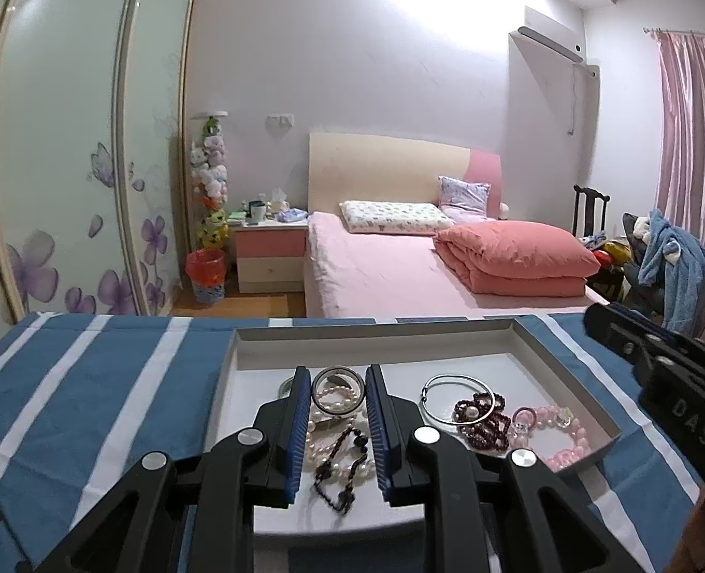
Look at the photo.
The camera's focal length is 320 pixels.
From the camera, the spot at [272, 247] is more distant than the pink bed at pixel [391, 270] by 53 centimeters.
Relative to the camera, the nightstand at pixel [271, 254] sits at a depth of 191 centimeters.
From the viewpoint of this photo, the shallow grey tray at pixel [552, 376] is 28 centimeters away.
The red bin at pixel [206, 275] lies at roughly 177 centimeters from the camera.
The spot at [74, 385] has a depth from the camera of 22 centimeters.
From the lens, the spot at [408, 253] is about 157 centimeters away.
Of the spot at [359, 159] and the spot at [155, 244], the one sitting further away is the spot at [359, 159].
Of the spot at [488, 327] and the spot at [65, 254], the one farther from the camera is the spot at [65, 254].
